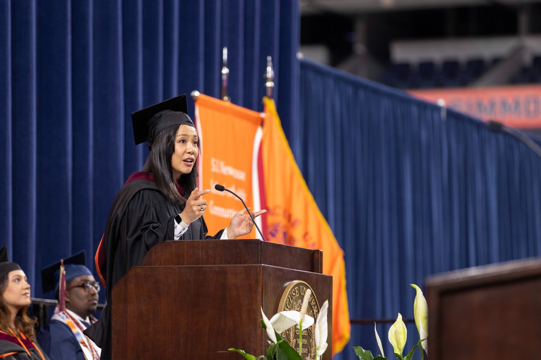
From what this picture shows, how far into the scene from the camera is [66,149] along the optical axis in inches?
355

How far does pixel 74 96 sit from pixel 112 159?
0.43 m

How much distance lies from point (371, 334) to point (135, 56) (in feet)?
21.4

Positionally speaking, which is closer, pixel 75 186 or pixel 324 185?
pixel 75 186

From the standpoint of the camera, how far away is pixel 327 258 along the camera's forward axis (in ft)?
41.8

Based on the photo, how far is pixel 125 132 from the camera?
10141mm

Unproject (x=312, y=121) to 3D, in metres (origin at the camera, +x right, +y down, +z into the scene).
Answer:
(0.38, -0.53, 15.32)

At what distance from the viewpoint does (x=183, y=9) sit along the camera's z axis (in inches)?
452

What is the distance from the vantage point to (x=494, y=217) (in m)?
21.2

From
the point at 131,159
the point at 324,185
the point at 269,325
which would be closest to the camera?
the point at 269,325

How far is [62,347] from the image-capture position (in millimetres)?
8203

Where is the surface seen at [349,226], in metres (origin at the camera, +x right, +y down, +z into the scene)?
(0.75, 0.44, 16.06)

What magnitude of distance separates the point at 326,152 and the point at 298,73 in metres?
1.32

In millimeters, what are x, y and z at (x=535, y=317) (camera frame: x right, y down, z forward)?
(272, 142, 1732)

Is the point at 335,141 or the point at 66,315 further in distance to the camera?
the point at 335,141

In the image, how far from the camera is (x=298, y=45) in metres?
13.5

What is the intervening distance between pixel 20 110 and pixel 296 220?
4048 mm

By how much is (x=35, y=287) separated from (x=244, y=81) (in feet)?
12.7

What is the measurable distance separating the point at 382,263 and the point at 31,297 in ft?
27.9

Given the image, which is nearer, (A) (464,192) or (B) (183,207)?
(B) (183,207)

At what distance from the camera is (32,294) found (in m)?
8.67

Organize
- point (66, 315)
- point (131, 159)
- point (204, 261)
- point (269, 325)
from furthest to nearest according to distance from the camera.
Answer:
1. point (131, 159)
2. point (66, 315)
3. point (204, 261)
4. point (269, 325)

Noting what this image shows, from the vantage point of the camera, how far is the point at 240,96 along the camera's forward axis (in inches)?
479
